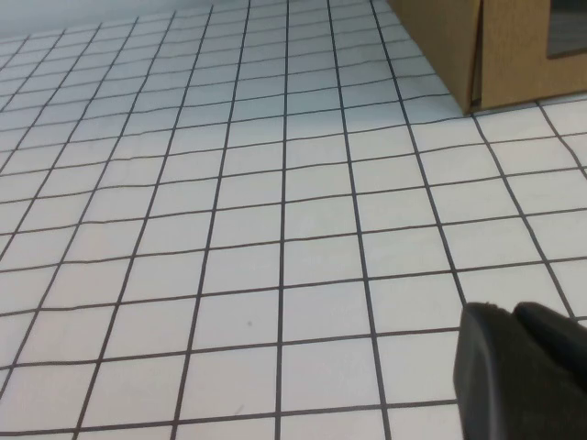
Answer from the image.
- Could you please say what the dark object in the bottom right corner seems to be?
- It seems to be part of the gripper, seen as a dark, rounded shape.
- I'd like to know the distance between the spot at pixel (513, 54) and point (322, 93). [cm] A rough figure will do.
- 16 cm
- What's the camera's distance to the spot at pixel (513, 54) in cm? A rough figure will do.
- 38 cm
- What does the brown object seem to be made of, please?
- It seems to be made of cardboard.
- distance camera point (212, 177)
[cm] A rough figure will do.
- 41 cm
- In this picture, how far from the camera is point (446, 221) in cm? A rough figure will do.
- 34 cm
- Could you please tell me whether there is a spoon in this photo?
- No, there is no spoon in view.
